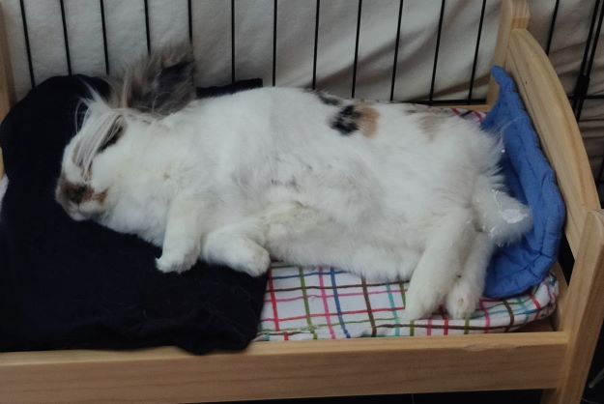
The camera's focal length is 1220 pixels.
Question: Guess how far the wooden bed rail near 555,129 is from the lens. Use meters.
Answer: 1.144 m.

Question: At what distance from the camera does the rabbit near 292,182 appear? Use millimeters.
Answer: 1176 mm.

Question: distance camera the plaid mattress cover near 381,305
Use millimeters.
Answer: 1135 mm.

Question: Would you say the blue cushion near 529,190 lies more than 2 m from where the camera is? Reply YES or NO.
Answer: NO.

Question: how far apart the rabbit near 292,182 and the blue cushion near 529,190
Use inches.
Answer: 9.0 in.

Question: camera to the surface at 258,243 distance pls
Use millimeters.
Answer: 1159 mm.

